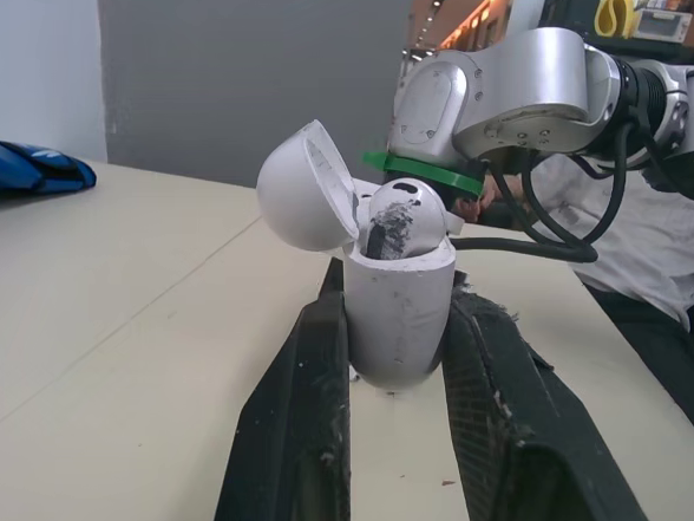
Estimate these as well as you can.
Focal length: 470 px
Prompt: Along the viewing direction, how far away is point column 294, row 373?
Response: It's about 6.8 cm away.

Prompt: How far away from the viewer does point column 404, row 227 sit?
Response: 8.0 cm or so.

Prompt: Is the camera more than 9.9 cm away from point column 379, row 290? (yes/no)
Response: No

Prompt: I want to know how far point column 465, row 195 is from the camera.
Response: Maybe 27.7 cm.

